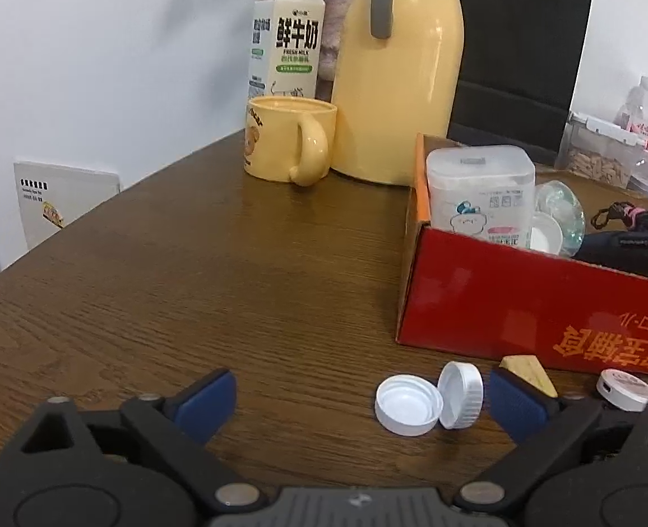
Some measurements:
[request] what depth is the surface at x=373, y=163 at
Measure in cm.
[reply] Approximately 44.1 cm.
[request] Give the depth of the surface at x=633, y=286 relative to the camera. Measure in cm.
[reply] Approximately 17.0 cm.
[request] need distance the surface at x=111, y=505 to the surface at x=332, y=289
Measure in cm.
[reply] Approximately 21.8 cm.
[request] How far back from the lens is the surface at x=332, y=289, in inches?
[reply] Approximately 10.4 in.
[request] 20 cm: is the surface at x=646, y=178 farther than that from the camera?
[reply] Yes.
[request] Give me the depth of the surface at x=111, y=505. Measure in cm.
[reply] Approximately 5.2 cm.
